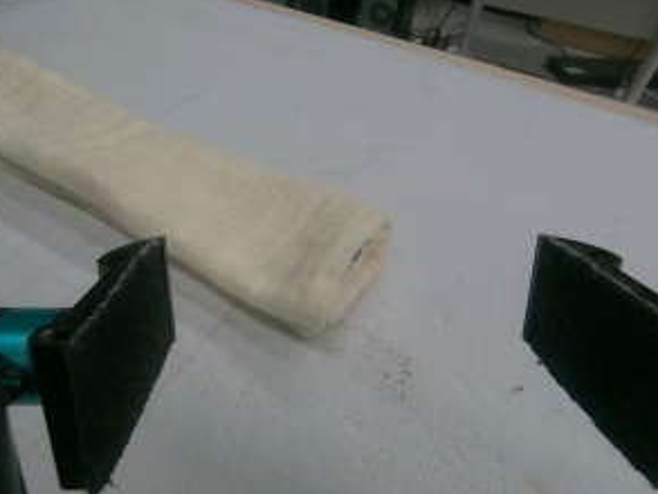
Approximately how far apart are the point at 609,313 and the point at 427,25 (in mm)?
2417

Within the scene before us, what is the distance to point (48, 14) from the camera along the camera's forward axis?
0.403 m

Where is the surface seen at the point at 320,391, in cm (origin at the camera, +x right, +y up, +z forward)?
(-0.4, -5.3, 17.8)

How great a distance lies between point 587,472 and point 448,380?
0.053 meters

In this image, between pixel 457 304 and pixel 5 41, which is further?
pixel 5 41

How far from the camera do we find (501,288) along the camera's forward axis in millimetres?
228

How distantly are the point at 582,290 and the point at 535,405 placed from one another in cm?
11.5

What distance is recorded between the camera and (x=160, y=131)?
0.837 feet

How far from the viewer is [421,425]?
17.4 cm

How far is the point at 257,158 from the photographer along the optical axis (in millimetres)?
280

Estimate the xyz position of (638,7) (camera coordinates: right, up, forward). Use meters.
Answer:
(0.950, 0.736, 1.552)

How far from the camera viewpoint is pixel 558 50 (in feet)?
7.392

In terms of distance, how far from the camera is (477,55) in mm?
2154

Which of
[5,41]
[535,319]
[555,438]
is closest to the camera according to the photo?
[535,319]

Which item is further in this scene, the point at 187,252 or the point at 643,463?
the point at 187,252

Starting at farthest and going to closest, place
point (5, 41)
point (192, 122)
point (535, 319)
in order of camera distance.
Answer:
1. point (5, 41)
2. point (192, 122)
3. point (535, 319)

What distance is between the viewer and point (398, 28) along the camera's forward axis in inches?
66.85

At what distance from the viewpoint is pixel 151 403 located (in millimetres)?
166

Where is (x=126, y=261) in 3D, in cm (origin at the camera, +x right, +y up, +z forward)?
(-3.5, -0.3, 8.3)

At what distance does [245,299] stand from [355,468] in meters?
0.071

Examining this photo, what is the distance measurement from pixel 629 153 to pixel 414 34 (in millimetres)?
1972

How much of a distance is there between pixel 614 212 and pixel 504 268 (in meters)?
0.092
